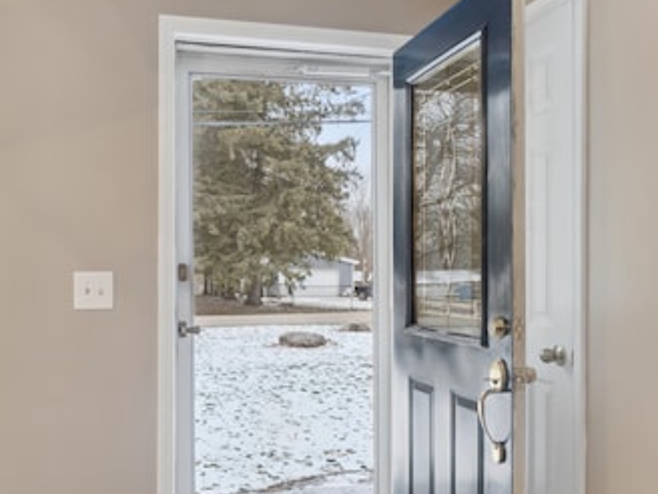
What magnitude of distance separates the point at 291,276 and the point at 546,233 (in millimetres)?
1094

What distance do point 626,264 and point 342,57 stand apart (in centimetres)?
151

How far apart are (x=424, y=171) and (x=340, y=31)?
0.70 m

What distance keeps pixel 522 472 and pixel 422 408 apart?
0.67 m

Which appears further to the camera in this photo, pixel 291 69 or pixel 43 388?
pixel 291 69

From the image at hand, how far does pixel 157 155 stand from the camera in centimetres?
266

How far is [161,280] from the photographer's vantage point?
104 inches

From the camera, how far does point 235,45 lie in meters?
2.85

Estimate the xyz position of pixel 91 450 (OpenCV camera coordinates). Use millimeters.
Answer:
(-897, 767, 2555)

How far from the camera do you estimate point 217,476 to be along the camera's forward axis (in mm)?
2958

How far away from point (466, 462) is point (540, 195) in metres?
0.96

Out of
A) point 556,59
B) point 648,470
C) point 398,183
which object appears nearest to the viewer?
point 648,470

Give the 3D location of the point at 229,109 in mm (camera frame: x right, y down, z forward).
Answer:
(-426, -582, 2972)

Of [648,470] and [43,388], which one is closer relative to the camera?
[648,470]

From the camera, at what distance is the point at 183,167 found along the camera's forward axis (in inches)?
114

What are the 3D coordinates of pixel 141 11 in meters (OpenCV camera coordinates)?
(-0.72, -0.90, 2.67)

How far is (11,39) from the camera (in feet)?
8.28

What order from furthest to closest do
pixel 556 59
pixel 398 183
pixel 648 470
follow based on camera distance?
1. pixel 398 183
2. pixel 556 59
3. pixel 648 470

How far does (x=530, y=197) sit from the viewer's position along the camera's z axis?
8.44 feet

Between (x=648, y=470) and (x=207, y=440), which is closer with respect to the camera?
(x=648, y=470)

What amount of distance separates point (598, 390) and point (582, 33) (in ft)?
3.70

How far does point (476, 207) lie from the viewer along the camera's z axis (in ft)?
7.59

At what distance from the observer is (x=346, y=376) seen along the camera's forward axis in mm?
3124
